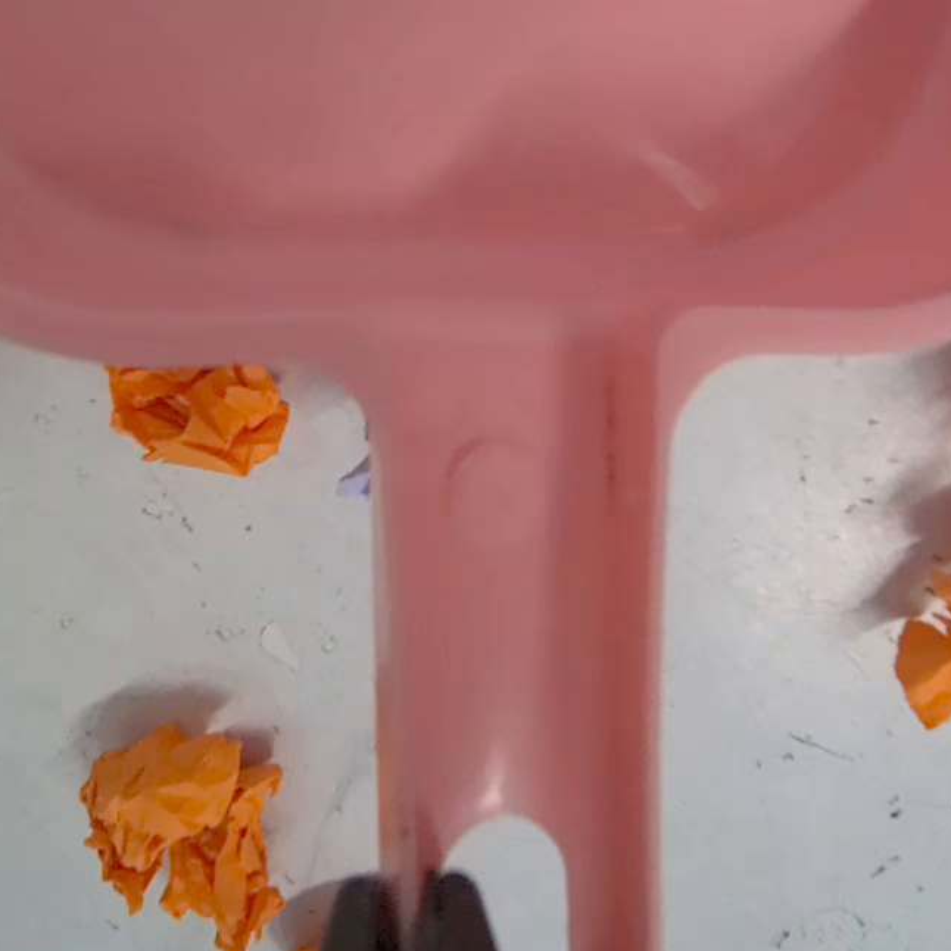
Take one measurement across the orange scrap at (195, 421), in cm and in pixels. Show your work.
Physical size ≈ 3.2 cm
Endpoints: (113, 422), (288, 420)
Apparent size = sqrt((288 - 113)^2 + (422 - 420)^2) = 175 px
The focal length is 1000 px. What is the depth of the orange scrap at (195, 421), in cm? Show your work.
Distance from the camera = focal length * physical size / apparent size = 1000 * 3.2 / 175 = 18.3 cm
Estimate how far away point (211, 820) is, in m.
0.21
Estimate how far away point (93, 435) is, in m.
0.20
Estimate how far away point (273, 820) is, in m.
0.23
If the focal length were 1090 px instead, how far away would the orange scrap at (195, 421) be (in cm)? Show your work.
Distance from the camera = focal length * physical size / apparent size = 1090 * 3.2 / 175 = 19.9 cm
